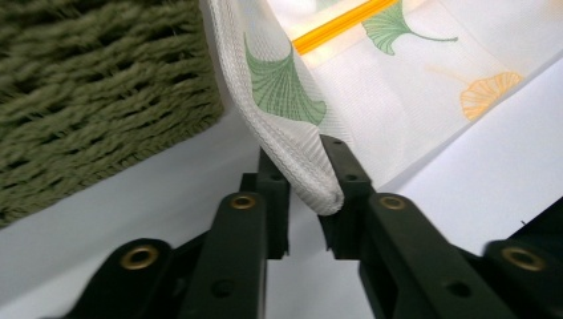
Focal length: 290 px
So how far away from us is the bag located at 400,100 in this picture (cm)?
16.6
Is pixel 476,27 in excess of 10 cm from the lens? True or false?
True.
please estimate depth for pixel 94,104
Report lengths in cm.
9.4
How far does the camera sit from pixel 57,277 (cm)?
12.6
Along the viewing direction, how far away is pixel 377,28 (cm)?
17.7
